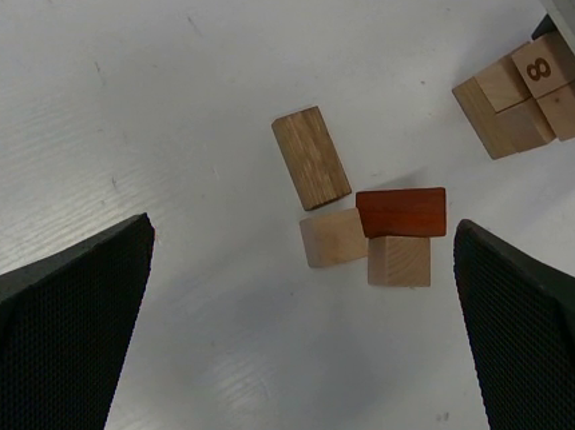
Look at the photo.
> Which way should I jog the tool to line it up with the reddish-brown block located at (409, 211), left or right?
Right
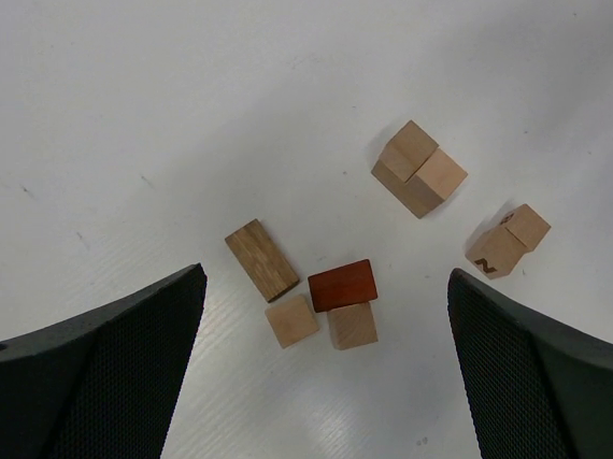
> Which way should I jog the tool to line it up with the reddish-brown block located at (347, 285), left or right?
Right
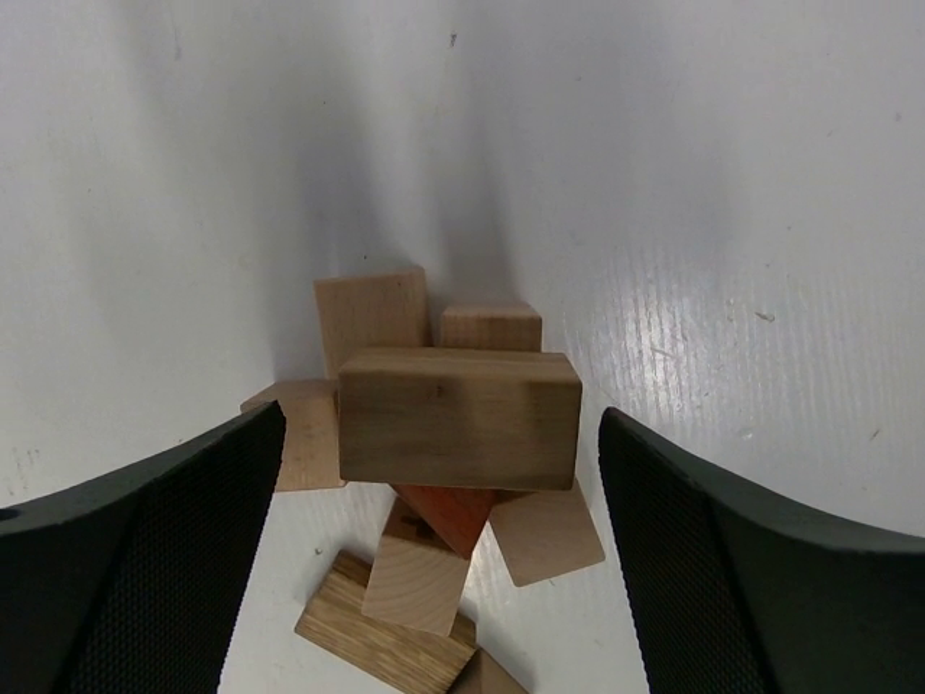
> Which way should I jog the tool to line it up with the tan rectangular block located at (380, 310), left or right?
Left
